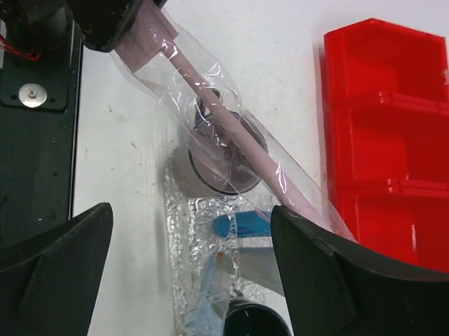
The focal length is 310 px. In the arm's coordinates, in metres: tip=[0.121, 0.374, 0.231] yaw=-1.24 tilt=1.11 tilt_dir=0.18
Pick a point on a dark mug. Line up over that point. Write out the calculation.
Dark mug: pixel (256, 335)
Spot straight below the gripper: (136, 229)
Offset right in the image ≈ 0.136 m
Offset up in the image ≈ -0.119 m
Image right, in the arm's axes = (cos(yaw), sin(yaw)) = (cos(-1.24), sin(-1.24)) = (0.325, -0.946)
Image up, in the arm's axes = (-sin(yaw), cos(yaw)) = (0.946, 0.325)
Move = offset right × image right + offset up × image up = 0.136 × (0.325, -0.946) + (-0.119) × (0.946, 0.325) = (-0.068, -0.167) m
Goal = tip + move = (0.121, 0.374) + (-0.068, -0.167) = (0.053, 0.207) m
Distance to move = √((-0.068)² + (-0.167)²) = 0.180 m
Lined up before moving (within 0.02 m)? 0.180 ≥ 0.02, so no
